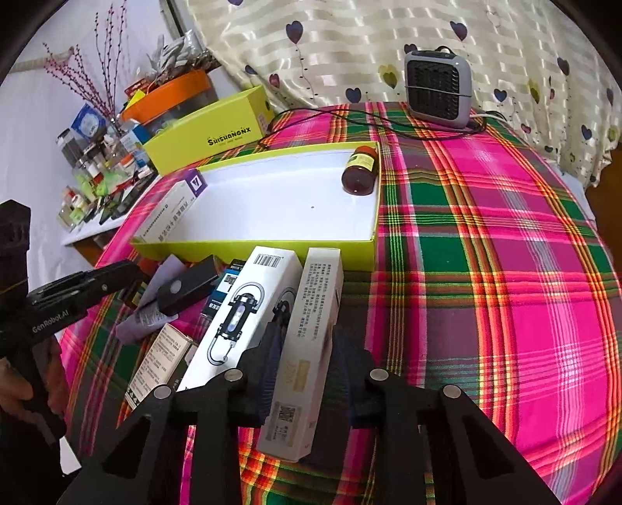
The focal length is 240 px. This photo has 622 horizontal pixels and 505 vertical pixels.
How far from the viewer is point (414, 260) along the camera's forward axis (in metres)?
0.170

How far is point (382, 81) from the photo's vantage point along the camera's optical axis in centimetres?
49.3

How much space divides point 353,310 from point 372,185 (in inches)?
4.81

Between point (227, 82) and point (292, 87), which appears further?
point (227, 82)

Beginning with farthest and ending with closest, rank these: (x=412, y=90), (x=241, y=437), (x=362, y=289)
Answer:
(x=412, y=90) → (x=362, y=289) → (x=241, y=437)

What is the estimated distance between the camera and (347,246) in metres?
0.153

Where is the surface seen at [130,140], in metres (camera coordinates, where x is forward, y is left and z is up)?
(0.506, 0.548, 0.388)

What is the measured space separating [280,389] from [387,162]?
0.265m

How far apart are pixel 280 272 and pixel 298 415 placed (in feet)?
0.260

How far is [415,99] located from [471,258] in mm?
320

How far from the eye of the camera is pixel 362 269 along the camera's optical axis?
172 mm

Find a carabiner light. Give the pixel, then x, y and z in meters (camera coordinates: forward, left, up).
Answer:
[237, 319], at (0.126, 0.039, -0.029)

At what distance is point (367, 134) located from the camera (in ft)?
1.059

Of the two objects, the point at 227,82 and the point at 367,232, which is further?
the point at 227,82

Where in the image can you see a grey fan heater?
(437, 89)

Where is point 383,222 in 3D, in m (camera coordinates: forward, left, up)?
(0.201, -0.065, 0.039)

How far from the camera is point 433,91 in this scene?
0.268 metres

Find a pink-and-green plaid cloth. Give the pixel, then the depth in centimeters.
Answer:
(486,241), 16.1 centimeters

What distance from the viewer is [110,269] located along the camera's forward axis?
5.90 inches

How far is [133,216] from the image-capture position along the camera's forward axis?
1.229 ft
